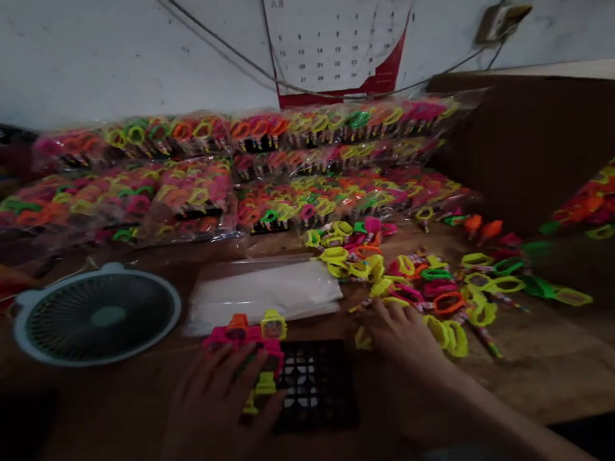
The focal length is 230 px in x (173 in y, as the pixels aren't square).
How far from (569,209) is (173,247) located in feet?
3.193

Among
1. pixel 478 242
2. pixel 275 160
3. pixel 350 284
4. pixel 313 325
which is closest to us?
pixel 313 325

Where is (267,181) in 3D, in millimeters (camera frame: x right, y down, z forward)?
(-125, -202, 694)

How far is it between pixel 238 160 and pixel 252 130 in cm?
12.1

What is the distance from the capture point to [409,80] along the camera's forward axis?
2.249 feet

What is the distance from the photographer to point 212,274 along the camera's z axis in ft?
1.692

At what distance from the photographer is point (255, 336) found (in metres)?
0.300

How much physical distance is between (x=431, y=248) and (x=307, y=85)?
69.0 cm

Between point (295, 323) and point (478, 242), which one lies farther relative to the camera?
point (478, 242)

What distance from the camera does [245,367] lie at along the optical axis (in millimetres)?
250

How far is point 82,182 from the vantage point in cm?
50.7

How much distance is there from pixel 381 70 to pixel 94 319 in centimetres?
102.6

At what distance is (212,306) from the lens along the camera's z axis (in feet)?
1.447

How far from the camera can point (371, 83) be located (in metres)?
0.681

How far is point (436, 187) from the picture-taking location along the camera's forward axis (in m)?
0.579

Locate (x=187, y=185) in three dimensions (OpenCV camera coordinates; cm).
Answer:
(-25.4, -12.8, 47.2)

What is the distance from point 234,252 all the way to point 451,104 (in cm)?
74.7

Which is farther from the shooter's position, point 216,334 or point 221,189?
point 221,189

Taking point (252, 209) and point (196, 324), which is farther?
point (252, 209)

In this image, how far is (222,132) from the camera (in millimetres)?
558

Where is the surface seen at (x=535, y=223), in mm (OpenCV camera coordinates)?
(824, -36, 822)

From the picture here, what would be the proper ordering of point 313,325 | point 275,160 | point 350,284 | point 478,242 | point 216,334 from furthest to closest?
point 275,160
point 478,242
point 350,284
point 313,325
point 216,334

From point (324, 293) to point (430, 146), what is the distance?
0.618 m
